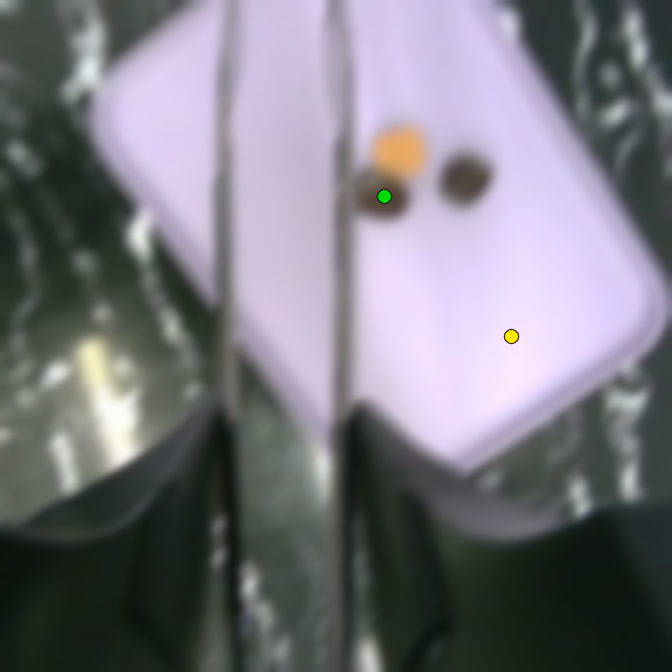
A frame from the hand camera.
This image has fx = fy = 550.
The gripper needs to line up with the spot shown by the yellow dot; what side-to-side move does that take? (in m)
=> It's 0.135 meters right.
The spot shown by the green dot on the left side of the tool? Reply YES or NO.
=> NO.
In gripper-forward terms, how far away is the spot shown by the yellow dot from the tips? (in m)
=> Looks like 0.135 meters.
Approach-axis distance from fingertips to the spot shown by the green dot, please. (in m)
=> The spot shown by the green dot: 0.177 meters.
